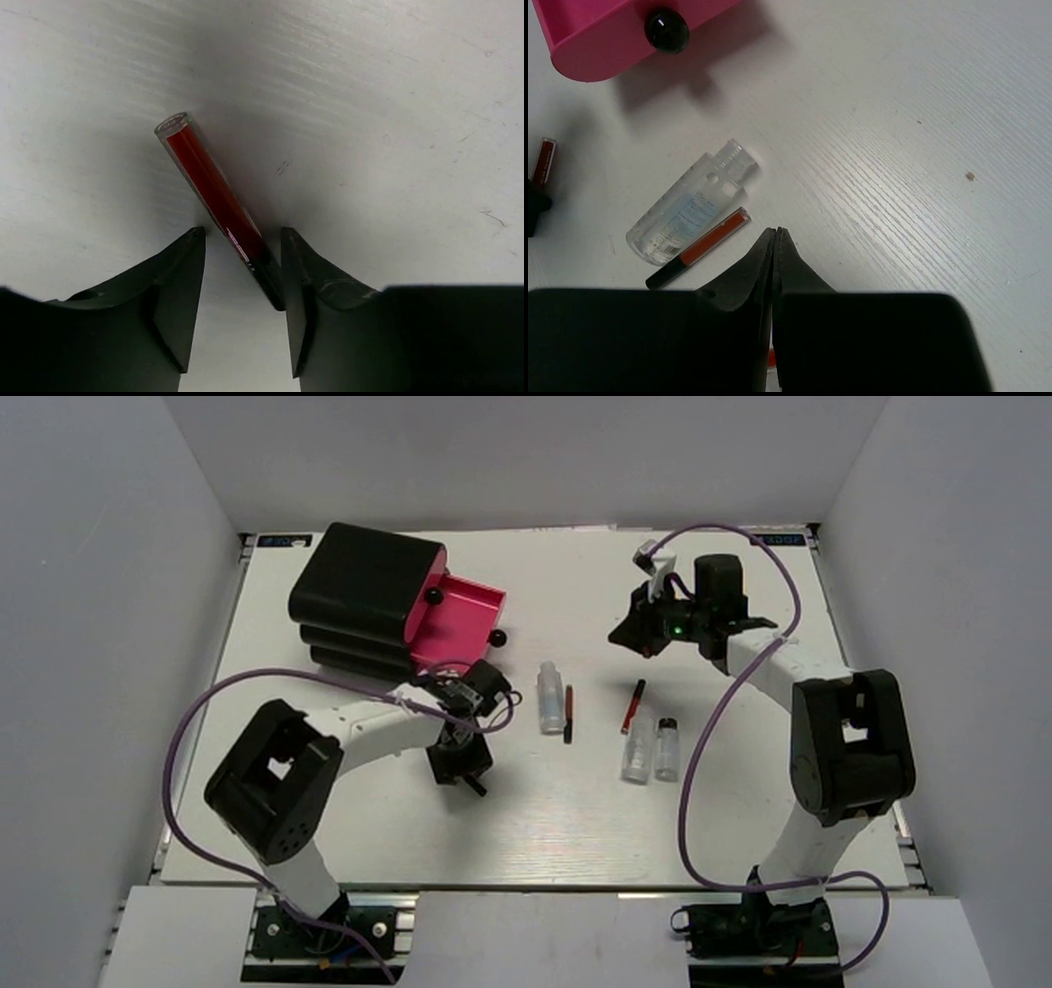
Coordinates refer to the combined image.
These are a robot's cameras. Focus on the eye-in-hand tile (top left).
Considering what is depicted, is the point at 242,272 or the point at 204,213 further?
the point at 242,272

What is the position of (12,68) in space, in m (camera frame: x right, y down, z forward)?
(-0.081, -0.041, 0.106)

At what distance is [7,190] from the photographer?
0.13 meters

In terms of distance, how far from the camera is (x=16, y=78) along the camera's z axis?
0.352 ft

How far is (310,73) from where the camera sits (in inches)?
4.37

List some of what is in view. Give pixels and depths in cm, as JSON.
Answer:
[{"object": "slim dark-red stick", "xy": [211, 189], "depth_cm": 12.6}]

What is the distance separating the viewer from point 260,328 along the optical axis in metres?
0.19

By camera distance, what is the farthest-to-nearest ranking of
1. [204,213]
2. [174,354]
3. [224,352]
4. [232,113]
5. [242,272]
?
1. [224,352]
2. [242,272]
3. [204,213]
4. [232,113]
5. [174,354]

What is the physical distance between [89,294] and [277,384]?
0.19 meters

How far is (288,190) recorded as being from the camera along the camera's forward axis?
13.6cm

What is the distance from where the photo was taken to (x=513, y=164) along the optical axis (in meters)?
0.13

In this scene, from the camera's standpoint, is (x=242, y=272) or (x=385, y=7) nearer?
(x=385, y=7)

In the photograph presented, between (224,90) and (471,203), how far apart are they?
11.4cm

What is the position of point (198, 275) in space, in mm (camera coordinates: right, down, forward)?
(-24, 31, 128)

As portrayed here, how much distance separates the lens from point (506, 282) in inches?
6.85

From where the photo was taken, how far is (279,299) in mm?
161

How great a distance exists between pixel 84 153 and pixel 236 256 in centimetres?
7.7

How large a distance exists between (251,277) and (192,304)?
0.168 ft
